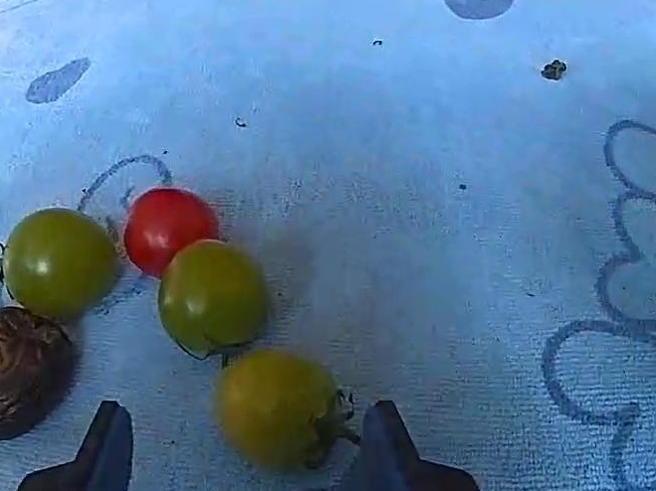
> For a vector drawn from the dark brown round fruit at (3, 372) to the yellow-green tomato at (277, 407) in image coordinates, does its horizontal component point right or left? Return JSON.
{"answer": "right"}
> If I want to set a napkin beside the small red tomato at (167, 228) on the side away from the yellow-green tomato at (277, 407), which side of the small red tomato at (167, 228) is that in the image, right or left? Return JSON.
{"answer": "left"}
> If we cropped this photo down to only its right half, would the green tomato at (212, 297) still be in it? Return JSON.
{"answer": "no"}
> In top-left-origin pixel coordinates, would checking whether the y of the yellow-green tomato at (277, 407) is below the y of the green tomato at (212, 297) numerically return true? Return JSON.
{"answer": "no"}
